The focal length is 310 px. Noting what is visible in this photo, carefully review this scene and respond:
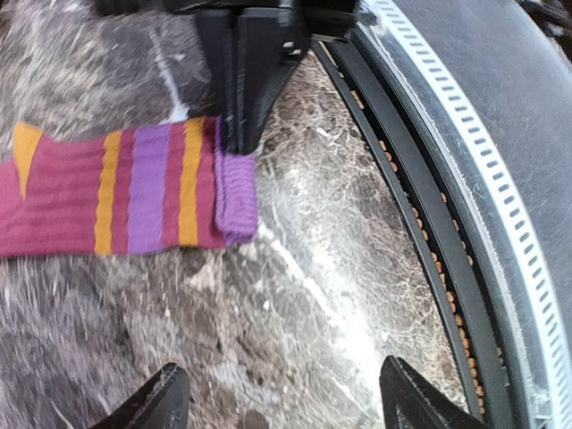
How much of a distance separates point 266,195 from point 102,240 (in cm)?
9.8

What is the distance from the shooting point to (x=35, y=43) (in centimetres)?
19.2

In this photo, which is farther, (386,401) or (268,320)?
(268,320)

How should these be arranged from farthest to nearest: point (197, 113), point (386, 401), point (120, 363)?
1. point (197, 113)
2. point (120, 363)
3. point (386, 401)

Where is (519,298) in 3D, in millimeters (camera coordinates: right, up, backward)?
(182, -63, -176)

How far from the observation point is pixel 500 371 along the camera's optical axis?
16.1cm

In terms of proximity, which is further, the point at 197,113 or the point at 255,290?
the point at 197,113

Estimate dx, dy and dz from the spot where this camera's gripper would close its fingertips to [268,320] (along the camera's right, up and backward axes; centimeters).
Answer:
(-0.8, -0.1, -6.4)

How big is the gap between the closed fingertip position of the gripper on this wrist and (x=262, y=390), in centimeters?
6.5

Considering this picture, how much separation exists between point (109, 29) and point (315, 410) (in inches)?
12.61

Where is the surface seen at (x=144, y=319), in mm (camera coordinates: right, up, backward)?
(-72, -55, -147)

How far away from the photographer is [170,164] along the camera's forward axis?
6.53 inches

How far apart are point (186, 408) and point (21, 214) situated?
0.162 meters

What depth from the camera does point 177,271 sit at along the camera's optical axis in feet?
0.516

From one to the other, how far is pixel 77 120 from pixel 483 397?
0.347 m

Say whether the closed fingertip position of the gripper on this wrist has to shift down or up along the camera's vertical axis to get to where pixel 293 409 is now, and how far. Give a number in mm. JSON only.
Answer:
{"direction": "down", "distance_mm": 51}

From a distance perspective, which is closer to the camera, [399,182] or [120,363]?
[120,363]

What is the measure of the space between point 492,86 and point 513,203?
13.1cm

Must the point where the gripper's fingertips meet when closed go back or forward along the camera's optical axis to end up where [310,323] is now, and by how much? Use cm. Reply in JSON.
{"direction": "forward", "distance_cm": 6.6}

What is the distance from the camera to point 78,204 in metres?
0.152

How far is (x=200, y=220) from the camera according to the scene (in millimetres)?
159

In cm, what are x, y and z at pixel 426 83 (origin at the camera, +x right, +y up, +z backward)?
(12.5, 11.2, -22.3)

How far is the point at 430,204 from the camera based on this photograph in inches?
7.49

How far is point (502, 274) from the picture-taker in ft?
0.587

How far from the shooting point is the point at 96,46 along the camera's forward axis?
0.196 meters

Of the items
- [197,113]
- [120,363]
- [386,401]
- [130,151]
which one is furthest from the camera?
[197,113]

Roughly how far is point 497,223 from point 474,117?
96 millimetres
